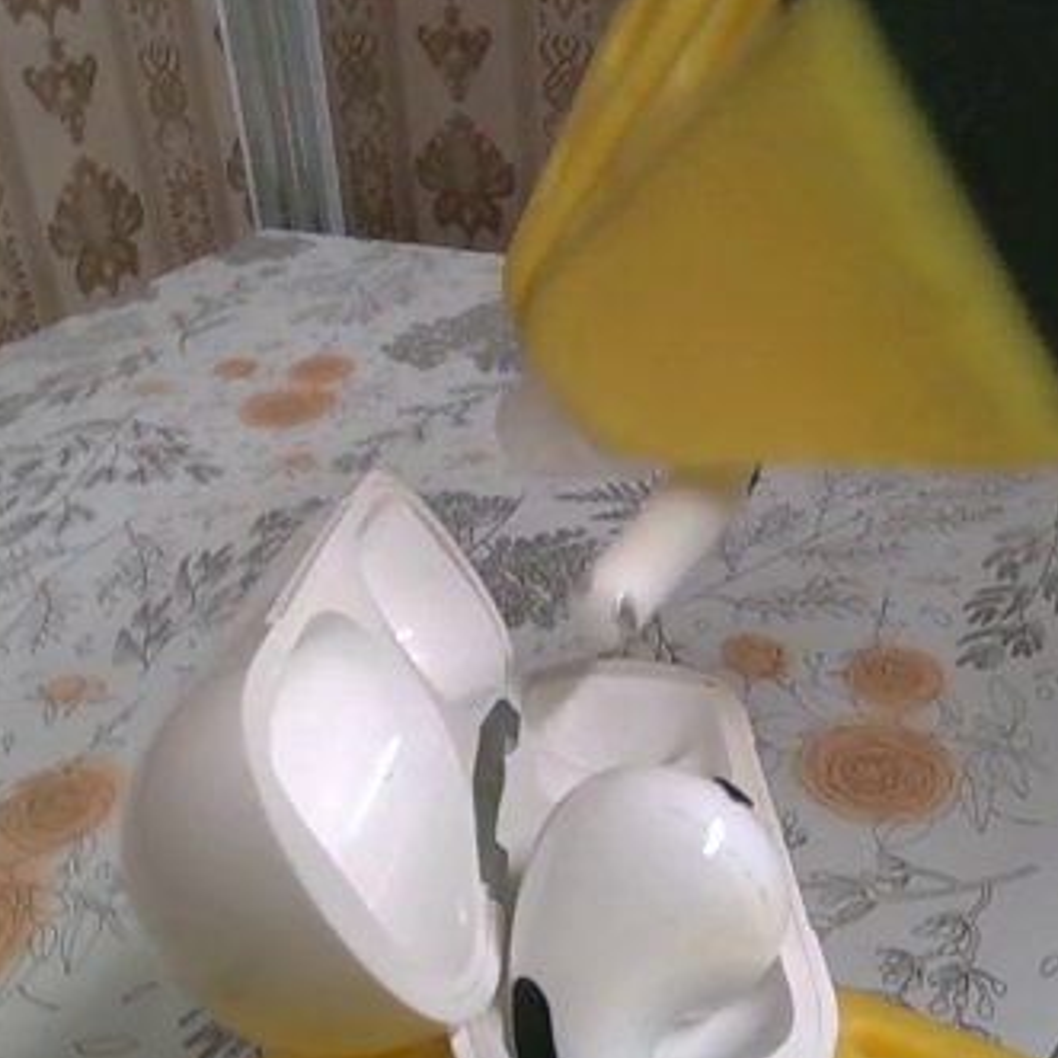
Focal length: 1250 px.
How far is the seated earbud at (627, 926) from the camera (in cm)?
6.8
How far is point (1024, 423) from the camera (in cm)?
7.8
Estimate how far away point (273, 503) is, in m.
0.44
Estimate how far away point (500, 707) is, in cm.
9.5
